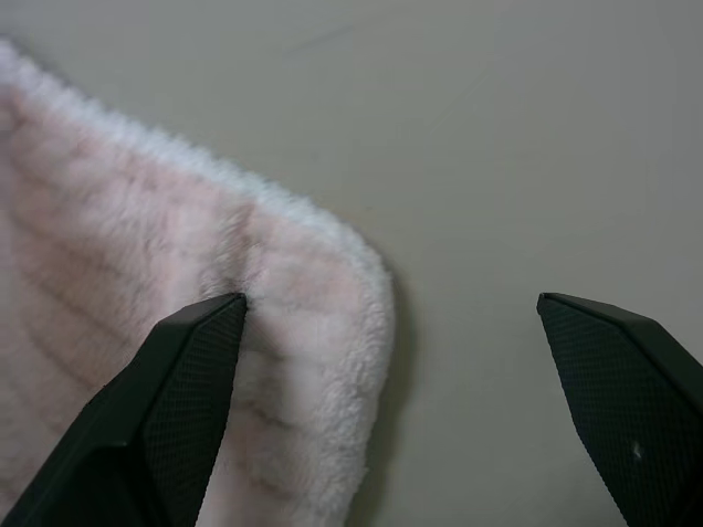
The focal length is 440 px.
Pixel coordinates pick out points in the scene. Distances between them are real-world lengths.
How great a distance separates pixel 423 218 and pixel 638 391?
0.058 meters

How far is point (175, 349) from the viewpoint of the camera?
0.068 meters

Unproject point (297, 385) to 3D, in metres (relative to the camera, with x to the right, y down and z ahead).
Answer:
(-0.012, 0.026, 0.094)

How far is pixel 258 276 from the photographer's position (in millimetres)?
101

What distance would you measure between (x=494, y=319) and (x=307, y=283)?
4.5 cm

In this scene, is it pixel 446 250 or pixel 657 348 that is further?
pixel 446 250

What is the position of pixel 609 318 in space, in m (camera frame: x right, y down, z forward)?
(0.046, 0.010, 0.078)

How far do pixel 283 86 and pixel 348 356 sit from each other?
7.4cm

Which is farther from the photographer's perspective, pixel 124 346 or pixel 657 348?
pixel 124 346

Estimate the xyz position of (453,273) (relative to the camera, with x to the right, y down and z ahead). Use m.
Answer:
(0.025, 0.002, 0.105)

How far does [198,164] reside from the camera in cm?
10.8

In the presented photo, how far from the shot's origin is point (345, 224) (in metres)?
0.105

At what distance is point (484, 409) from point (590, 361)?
1.02 inches

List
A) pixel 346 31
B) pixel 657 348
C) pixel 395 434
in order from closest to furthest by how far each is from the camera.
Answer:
pixel 657 348 < pixel 395 434 < pixel 346 31

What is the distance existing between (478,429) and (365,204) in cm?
5.8

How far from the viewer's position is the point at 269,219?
0.339 feet

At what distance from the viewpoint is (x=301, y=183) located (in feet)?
0.354

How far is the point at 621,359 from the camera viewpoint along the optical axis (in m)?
0.073

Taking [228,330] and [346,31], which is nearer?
[228,330]

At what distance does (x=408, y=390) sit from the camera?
0.322 ft

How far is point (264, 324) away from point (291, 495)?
0.036 meters

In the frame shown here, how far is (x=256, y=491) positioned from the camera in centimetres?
9.0

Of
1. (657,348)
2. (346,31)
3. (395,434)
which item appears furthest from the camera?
(346,31)
